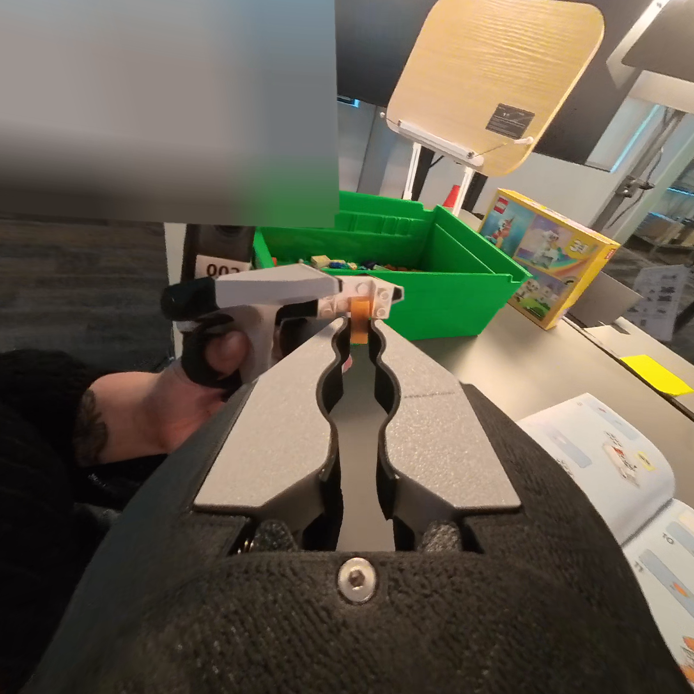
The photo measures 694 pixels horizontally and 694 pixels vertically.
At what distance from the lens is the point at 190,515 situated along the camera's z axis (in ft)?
0.21

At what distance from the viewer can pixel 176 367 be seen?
0.19 meters

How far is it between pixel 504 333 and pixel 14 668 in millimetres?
510

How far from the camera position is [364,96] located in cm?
136.4

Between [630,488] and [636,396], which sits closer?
[630,488]

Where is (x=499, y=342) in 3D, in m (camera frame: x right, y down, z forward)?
(0.210, -0.005, 0.448)

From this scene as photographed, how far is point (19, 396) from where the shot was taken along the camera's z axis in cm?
20.6

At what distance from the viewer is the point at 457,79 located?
0.60 m

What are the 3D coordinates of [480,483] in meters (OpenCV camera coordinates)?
(0.028, 0.028, 0.067)

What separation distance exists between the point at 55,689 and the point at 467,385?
94 mm

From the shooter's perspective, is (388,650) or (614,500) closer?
(388,650)

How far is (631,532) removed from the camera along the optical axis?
0.864 feet

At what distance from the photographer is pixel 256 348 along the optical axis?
0.15 meters

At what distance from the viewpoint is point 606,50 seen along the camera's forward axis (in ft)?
5.21

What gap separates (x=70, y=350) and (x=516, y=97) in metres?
1.52

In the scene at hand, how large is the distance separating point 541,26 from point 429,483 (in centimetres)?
73.2

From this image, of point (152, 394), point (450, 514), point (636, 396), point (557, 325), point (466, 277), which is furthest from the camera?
point (557, 325)

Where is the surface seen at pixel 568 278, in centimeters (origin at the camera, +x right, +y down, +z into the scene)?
(31.5, -9.7, 45.9)

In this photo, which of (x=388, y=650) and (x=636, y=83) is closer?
(x=388, y=650)

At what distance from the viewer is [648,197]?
158.71 inches

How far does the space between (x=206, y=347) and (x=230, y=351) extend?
0.01 meters

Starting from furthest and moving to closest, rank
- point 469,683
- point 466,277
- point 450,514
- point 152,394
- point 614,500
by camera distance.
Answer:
point 466,277
point 614,500
point 152,394
point 450,514
point 469,683

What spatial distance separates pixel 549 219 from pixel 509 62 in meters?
0.29
